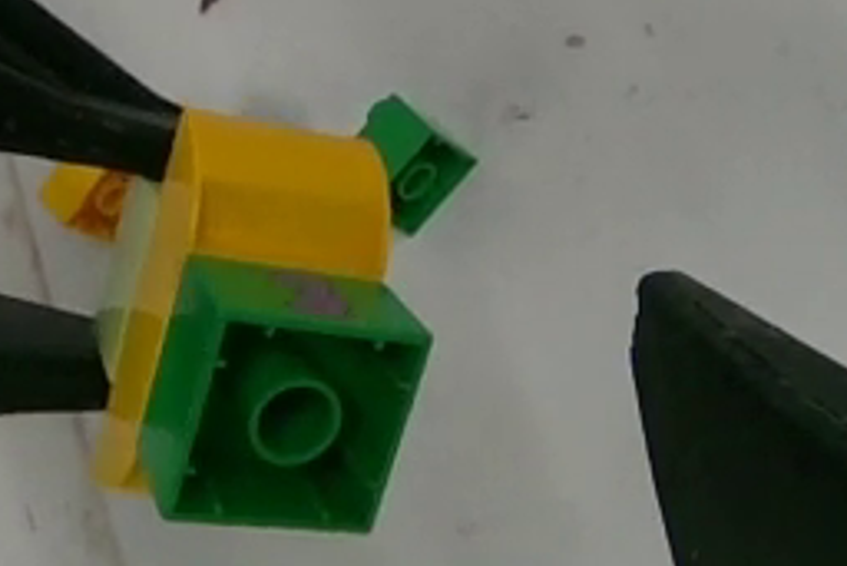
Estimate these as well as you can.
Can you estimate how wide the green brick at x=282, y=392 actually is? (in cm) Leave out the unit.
3.5
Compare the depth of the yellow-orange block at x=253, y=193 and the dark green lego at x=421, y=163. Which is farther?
dark green lego
